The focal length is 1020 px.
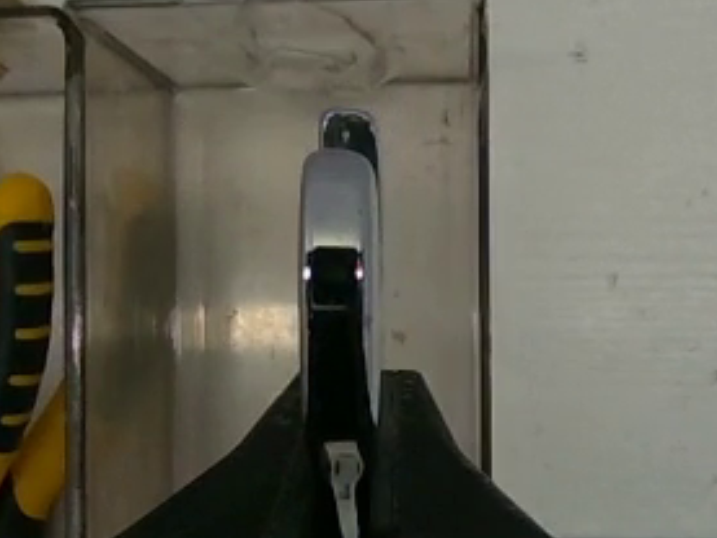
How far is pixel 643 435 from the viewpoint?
0.765 ft

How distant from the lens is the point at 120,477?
21.2 cm

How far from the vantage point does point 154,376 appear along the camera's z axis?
238mm

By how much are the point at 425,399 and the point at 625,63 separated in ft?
0.458

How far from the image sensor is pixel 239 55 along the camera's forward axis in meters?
0.219

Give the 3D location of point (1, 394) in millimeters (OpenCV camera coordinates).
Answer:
(-78, 28, 225)

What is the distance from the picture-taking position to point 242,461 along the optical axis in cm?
10.4

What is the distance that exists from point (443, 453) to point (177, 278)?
0.153 meters

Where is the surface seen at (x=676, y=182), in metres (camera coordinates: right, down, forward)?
(0.075, -0.020, 0.235)

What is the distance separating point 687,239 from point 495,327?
49 mm

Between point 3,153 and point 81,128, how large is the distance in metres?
0.071

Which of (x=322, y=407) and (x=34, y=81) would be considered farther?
(x=34, y=81)

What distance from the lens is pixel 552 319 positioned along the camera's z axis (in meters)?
0.238

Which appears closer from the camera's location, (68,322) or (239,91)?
(68,322)

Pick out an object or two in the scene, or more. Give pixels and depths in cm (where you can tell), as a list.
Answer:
- containers (430, 215): 24.2 cm
- silver wrench (337, 203)

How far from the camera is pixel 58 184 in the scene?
0.833ft

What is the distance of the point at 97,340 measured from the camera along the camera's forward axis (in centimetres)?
20.1
